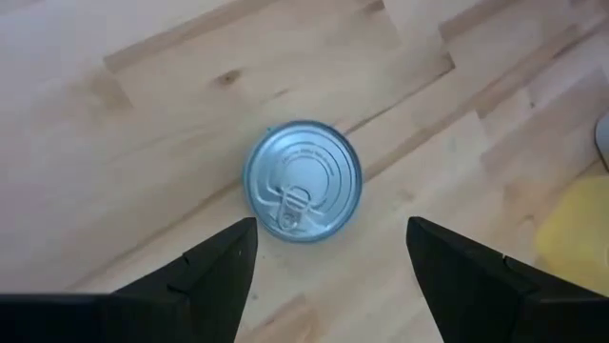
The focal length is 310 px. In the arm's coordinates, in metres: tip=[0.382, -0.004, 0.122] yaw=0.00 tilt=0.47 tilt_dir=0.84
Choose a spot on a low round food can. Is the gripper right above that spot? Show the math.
Low round food can: pixel (304, 181)
Where the gripper would land: (272, 202)
Gap right in the picture ≈ 0.022 m
Gap up in the picture ≈ 0.013 m
Picture right, in the arm's axes = (cos(yaw), sin(yaw)) = (cos(0.00), sin(0.00)) = (1.000, 0.000)
Picture up, in the arm's axes = (-sin(yaw), cos(yaw)) = (0.000, 1.000)
Move = gap right × picture right + gap up × picture up = 0.022 × (1.000, 0.000) + 0.013 × (0.000, 1.000) = (0.022, 0.013) m
Target = tip + move = (0.382, -0.004) + (0.022, 0.013) = (0.404, 0.009) m
Distance to move = √(0.022² + 0.013²) = 0.026 m
Lined up (within 0.02 m)? 0.026 ≥ 0.02, so no
